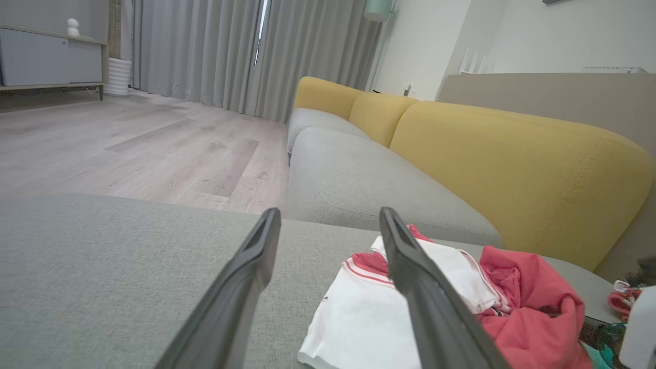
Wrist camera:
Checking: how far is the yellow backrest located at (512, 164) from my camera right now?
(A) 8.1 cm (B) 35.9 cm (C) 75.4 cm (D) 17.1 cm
C
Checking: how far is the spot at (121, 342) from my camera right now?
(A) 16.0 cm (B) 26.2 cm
A
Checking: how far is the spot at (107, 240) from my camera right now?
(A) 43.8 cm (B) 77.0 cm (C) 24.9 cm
C
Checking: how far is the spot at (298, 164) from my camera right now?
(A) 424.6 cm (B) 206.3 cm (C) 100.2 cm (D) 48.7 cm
C
